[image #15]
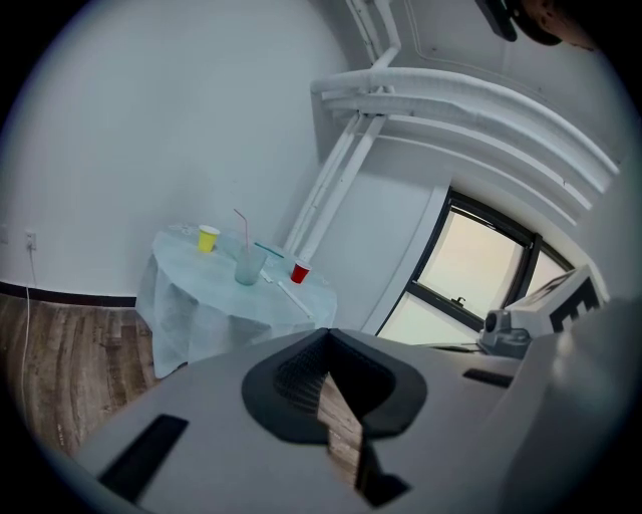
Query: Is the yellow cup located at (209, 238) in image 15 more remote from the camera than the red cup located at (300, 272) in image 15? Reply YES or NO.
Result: NO
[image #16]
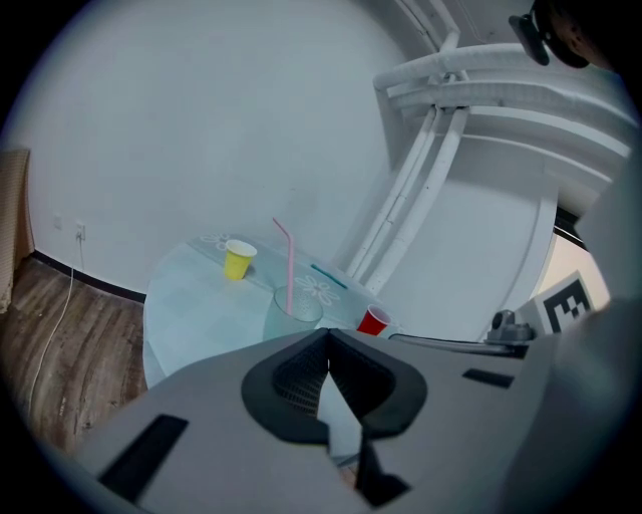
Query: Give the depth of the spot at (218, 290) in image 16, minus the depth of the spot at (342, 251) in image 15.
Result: -32.2 in
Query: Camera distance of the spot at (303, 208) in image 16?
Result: Roughly 35.0 in
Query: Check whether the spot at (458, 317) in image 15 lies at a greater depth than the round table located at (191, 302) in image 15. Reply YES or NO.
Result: YES
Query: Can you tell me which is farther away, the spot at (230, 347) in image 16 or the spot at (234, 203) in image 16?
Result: The spot at (234, 203) in image 16
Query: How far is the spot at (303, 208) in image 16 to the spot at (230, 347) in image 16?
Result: Roughly 32.6 in
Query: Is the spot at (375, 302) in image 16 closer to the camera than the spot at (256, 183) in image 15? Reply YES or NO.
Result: YES
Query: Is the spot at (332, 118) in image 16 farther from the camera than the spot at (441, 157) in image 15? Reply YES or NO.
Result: NO
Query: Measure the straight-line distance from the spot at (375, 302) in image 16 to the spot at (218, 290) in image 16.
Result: Roughly 23.4 in
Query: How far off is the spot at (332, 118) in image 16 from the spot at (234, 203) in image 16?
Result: Roughly 29.2 in
